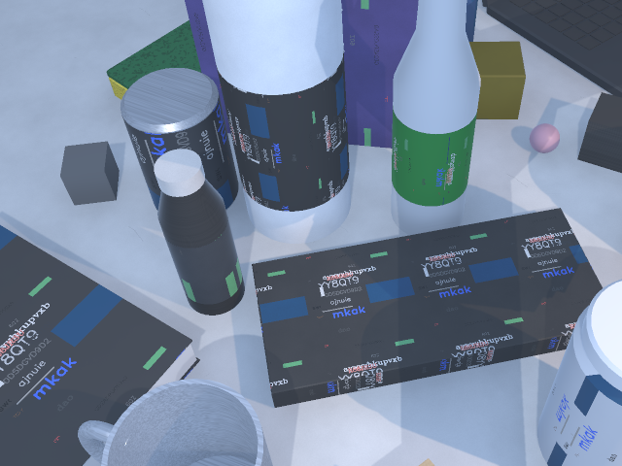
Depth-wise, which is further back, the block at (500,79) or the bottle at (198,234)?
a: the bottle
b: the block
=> b
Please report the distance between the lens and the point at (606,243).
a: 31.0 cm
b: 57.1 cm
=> b
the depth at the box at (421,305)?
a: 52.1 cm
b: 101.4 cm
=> a
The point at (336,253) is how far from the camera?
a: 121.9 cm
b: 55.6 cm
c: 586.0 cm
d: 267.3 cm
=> b
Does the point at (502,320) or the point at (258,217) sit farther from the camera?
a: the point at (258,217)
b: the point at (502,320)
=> a
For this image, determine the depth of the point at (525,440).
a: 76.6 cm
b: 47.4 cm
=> b
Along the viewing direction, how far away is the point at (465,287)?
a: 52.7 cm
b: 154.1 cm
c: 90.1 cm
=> a
